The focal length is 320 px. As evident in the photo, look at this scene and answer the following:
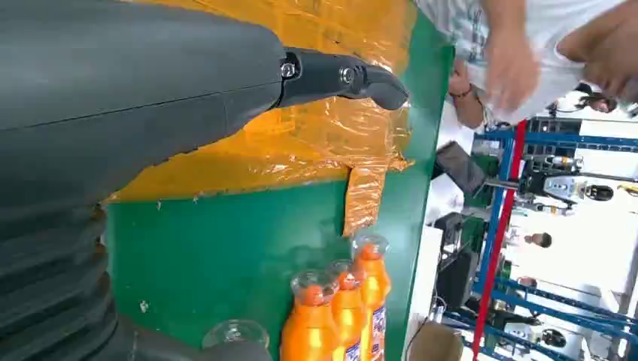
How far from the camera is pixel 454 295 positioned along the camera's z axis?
3.620ft

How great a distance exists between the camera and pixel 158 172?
0.811 feet

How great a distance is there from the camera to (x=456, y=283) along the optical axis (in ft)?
3.605
